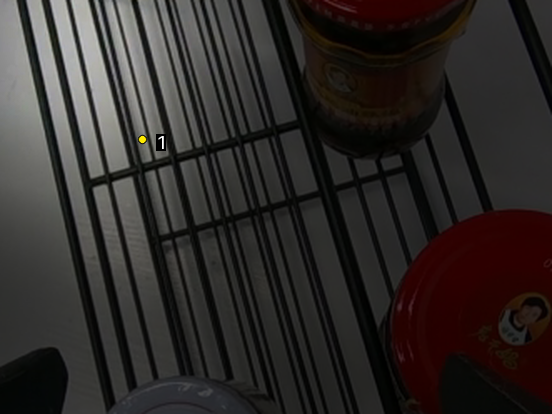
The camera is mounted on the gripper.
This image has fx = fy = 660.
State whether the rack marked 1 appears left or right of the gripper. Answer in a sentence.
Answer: That's left.
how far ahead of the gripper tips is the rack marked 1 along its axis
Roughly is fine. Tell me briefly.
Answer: About 0.31 meters.
